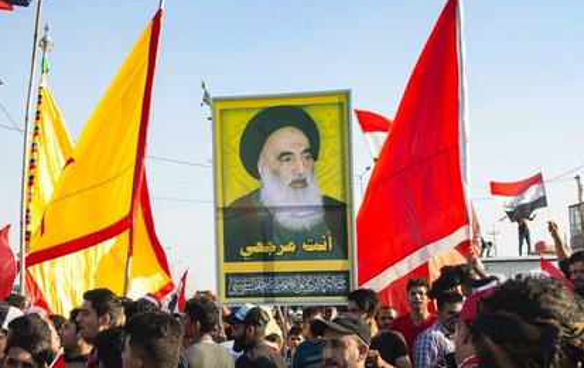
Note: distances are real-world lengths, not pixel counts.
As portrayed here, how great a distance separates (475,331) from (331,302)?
582 cm

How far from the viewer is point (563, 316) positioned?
2.17 metres

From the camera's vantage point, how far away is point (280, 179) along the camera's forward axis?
8399mm

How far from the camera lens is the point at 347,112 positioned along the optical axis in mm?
8318

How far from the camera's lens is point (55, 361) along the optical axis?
231 inches

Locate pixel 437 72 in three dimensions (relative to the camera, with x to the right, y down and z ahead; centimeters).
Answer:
(153, -117, 945)

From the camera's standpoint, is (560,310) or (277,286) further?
(277,286)

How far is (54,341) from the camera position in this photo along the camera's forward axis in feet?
21.6

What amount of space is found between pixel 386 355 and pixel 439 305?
0.56 m

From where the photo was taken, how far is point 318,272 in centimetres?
823

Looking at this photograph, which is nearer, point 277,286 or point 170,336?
point 170,336

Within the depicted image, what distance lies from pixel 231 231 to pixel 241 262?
31cm

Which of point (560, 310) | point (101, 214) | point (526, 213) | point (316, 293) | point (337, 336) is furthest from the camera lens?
point (526, 213)

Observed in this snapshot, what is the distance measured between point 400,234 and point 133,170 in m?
3.82

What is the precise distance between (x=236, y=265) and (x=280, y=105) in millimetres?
1569

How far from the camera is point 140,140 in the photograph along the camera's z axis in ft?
36.7

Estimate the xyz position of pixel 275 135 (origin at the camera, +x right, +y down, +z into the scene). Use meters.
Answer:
(-0.16, -0.46, 8.49)

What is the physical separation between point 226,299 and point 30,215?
17.7 feet

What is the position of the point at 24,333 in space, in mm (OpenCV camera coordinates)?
(-1476, 824, 4919)

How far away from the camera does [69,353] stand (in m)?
6.90

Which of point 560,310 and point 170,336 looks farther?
point 170,336

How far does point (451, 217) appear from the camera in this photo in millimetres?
8675

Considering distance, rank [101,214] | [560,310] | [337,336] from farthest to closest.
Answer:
1. [101,214]
2. [337,336]
3. [560,310]
